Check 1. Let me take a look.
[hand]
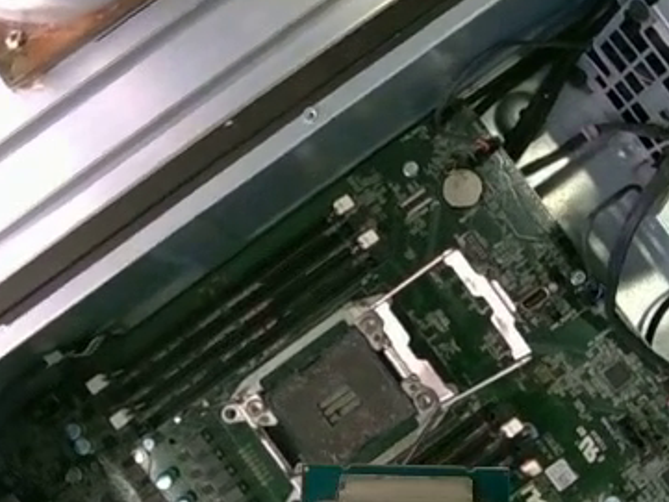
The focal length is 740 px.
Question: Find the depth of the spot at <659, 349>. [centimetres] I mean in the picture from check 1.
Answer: 37.7

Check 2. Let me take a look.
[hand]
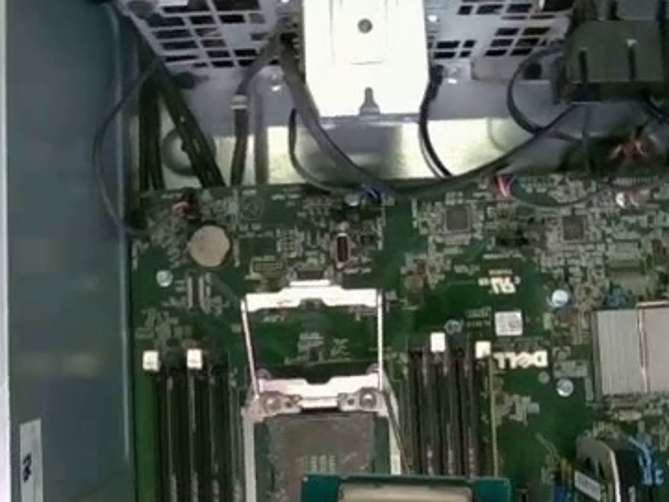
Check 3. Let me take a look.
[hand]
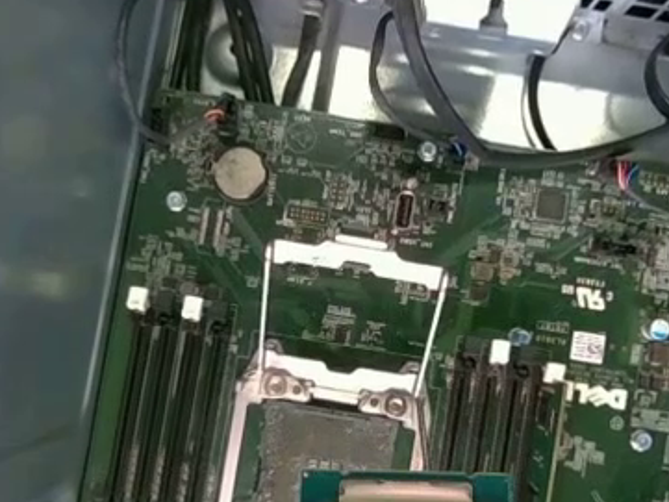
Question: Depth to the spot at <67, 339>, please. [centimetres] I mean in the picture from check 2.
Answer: 28.5

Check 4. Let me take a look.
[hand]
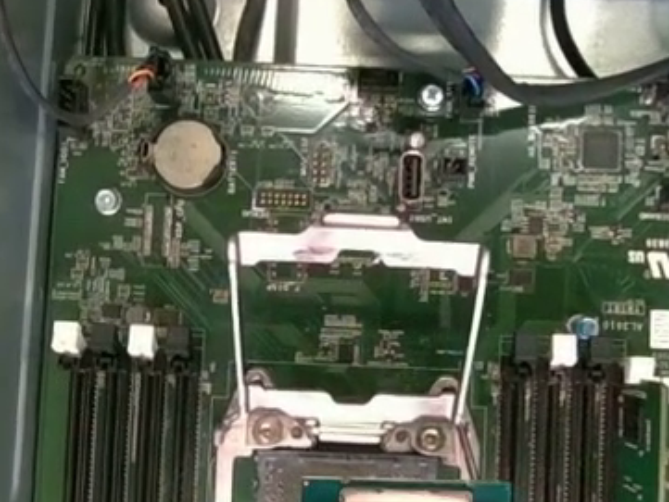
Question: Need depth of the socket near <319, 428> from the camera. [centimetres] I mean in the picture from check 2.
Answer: 35.3

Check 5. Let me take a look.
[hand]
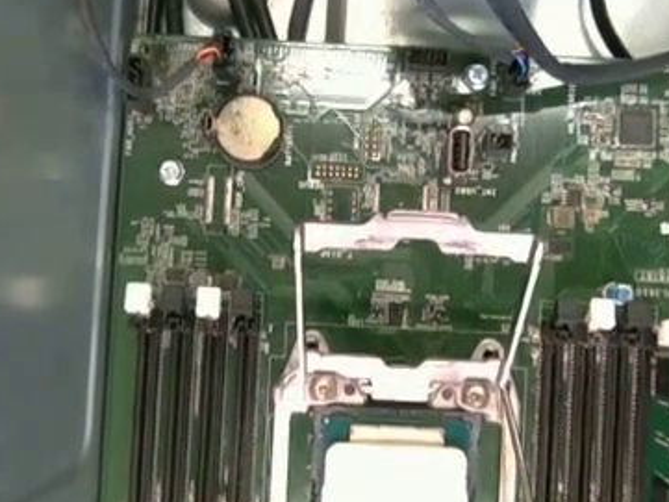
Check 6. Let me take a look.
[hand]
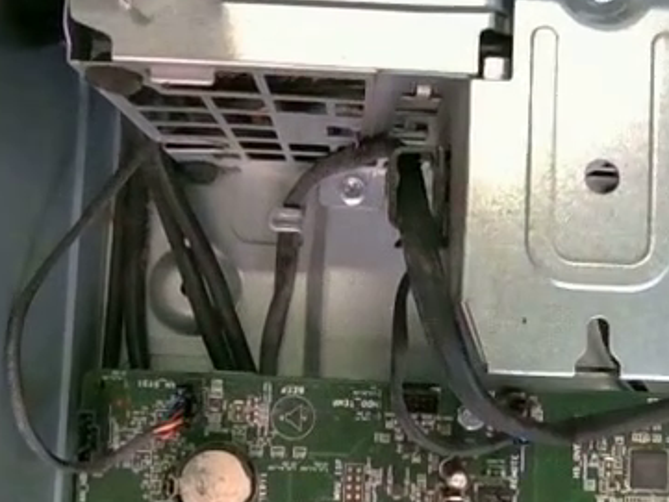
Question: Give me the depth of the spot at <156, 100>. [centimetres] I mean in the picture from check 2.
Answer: 39.0

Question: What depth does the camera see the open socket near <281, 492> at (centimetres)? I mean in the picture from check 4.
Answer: 20.7

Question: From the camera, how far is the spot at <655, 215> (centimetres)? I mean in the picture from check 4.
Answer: 21.7

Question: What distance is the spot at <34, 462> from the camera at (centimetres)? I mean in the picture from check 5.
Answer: 18.5

